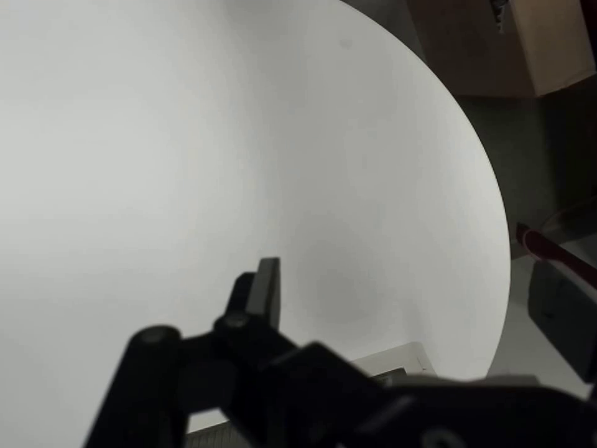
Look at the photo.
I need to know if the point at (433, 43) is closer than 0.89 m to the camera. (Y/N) N.
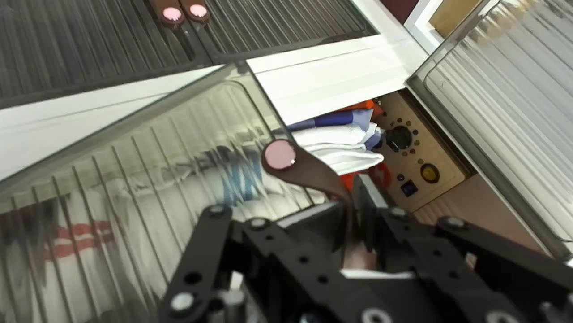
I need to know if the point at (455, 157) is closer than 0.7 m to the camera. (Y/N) Y.
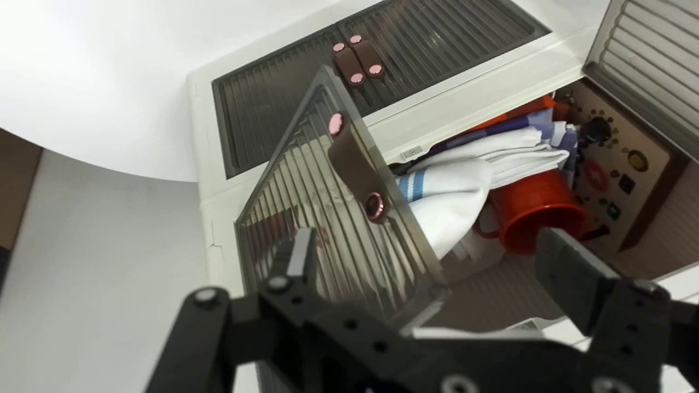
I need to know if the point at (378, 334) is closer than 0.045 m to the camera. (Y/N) N.
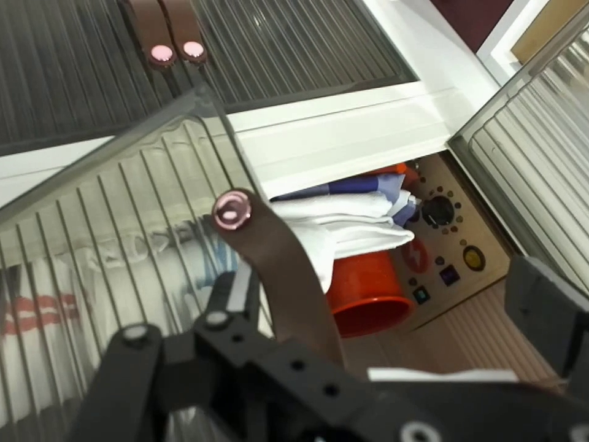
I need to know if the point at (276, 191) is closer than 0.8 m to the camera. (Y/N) Y.
